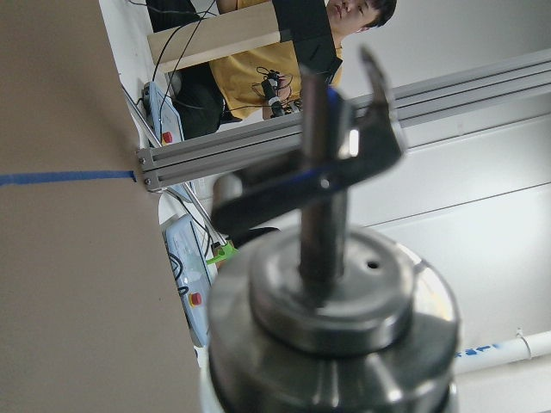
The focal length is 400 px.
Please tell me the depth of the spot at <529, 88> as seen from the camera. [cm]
approx. 58.0 centimetres
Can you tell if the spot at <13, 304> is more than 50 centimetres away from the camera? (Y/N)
N
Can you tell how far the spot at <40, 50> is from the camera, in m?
approx. 0.426 metres
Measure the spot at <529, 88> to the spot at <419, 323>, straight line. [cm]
approx. 58.2 centimetres
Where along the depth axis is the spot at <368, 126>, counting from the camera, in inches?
approx. 5.1 inches
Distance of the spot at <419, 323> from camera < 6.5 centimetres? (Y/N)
N
